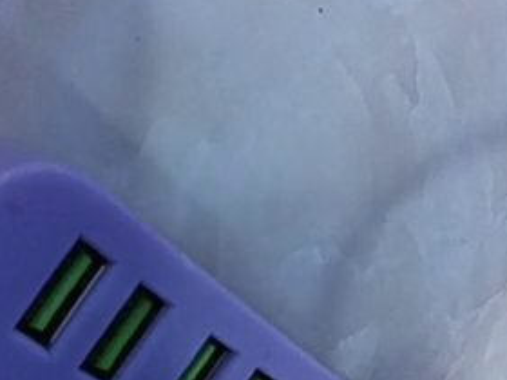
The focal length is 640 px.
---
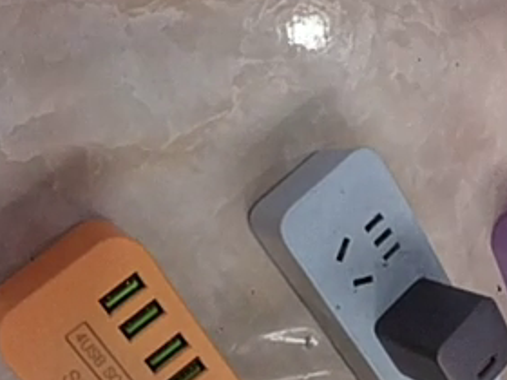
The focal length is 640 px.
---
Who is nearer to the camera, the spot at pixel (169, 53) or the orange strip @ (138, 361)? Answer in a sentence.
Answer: Depth-wise, of the spot at pixel (169, 53) and the orange strip @ (138, 361), the nearer is the orange strip @ (138, 361).
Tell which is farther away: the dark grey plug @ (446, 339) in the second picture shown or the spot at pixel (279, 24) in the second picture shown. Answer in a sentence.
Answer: As for the dark grey plug @ (446, 339) in the second picture shown and the spot at pixel (279, 24) in the second picture shown, the farther away is the spot at pixel (279, 24) in the second picture shown.
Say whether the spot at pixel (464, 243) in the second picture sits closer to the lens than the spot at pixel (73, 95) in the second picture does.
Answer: No
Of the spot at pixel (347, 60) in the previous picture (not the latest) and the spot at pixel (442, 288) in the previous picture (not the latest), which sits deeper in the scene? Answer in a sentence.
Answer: Depth comparison of the spot at pixel (347, 60) in the previous picture (not the latest) and the spot at pixel (442, 288) in the previous picture (not the latest): the farther is the spot at pixel (442, 288) in the previous picture (not the latest).
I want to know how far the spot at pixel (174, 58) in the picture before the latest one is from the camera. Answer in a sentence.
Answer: The camera is separated from the spot at pixel (174, 58) in the picture before the latest one by 10.5 centimetres.
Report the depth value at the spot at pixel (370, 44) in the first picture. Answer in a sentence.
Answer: The camera sees the spot at pixel (370, 44) in the first picture at a depth of 12.9 centimetres.
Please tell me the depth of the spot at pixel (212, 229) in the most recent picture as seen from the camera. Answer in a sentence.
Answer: The distance from the camera to the spot at pixel (212, 229) in the most recent picture is 21.1 centimetres.
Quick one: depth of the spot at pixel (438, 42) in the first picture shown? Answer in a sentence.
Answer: The spot at pixel (438, 42) in the first picture shown appears at a camera distance of 14.0 centimetres.
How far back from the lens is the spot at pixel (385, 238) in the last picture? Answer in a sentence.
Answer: As far as I can tell, the spot at pixel (385, 238) in the last picture is 20.8 centimetres from the camera.
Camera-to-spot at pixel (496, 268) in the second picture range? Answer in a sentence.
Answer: From the lens, the spot at pixel (496, 268) in the second picture is about 27.1 centimetres away.
